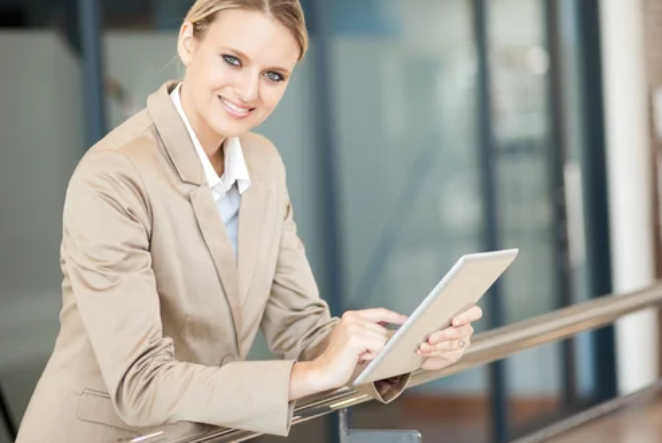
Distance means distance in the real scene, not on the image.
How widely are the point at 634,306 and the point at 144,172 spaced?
1266 millimetres

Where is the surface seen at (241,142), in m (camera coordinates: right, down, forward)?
(-0.14, -0.12, 1.89)

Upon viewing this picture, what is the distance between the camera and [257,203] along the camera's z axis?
1828 millimetres

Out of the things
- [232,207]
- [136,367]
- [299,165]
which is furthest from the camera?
[299,165]

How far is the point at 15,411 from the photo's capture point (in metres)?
3.22

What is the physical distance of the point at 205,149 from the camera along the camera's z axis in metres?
1.77

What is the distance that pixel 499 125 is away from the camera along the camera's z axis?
552 centimetres

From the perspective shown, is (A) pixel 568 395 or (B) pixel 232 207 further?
(A) pixel 568 395

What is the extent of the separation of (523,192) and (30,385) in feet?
10.1

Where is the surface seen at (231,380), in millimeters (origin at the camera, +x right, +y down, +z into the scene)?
(-128, 204, 1528)

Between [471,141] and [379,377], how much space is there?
3.81 m

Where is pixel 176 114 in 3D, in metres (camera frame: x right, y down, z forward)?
(-0.22, -0.15, 1.72)

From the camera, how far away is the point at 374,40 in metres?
4.68

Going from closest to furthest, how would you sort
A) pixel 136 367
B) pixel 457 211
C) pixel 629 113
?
pixel 136 367 < pixel 457 211 < pixel 629 113

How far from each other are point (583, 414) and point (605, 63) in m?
4.16

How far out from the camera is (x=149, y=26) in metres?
3.67

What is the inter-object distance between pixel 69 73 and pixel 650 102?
3983 millimetres

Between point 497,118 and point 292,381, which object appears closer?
point 292,381

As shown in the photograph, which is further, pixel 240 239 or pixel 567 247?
pixel 567 247

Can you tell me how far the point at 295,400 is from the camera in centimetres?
157

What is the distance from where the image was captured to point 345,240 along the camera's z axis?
452 cm

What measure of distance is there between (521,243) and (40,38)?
303 centimetres

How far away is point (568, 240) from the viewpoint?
6.06m
